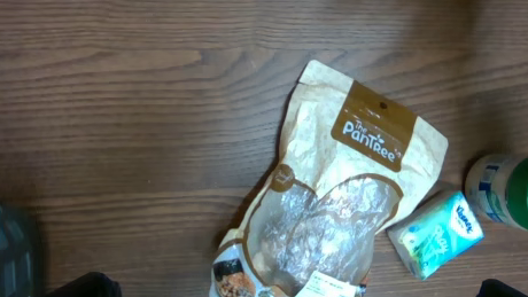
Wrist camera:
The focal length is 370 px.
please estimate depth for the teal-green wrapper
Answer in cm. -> I'd say 33.2 cm.
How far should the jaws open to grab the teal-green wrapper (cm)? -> It measures about 5.2 cm.
